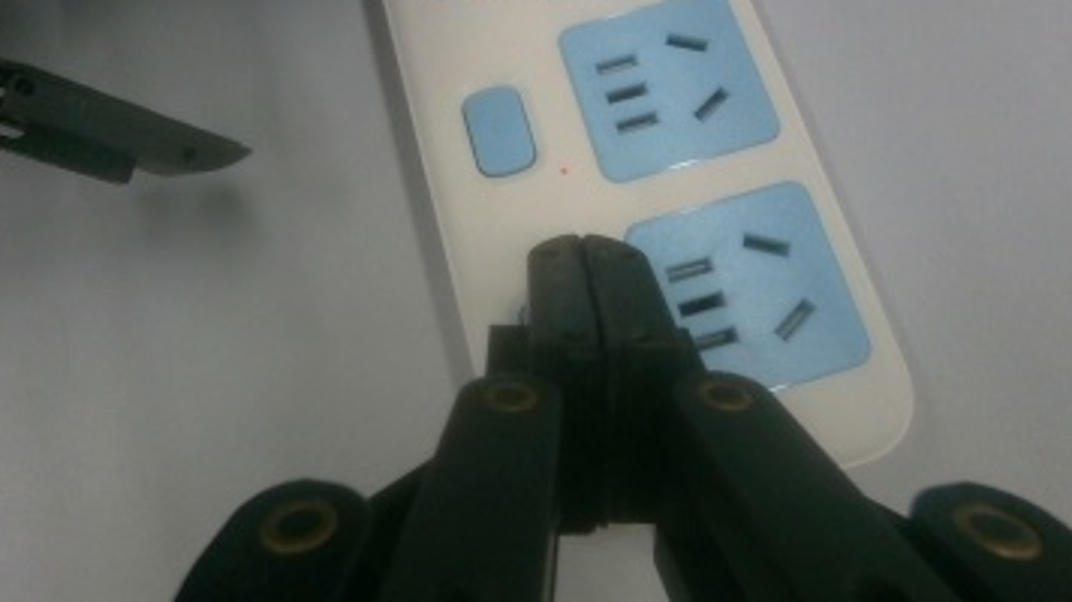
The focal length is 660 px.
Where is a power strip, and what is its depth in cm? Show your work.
Location: (670, 112)
Endpoints: (441, 216), (801, 127)
Size in the image = sqrt((801 - 441)**2 + (216 - 127)**2) = 371 px
Physical size ~ 6.9 cm
Depth = focal length * physical size / size in the image = 660 * 6.9 / 371 = 12.3 cm
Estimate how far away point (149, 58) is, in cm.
16.8
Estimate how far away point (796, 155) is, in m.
0.12
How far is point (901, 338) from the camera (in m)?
0.14
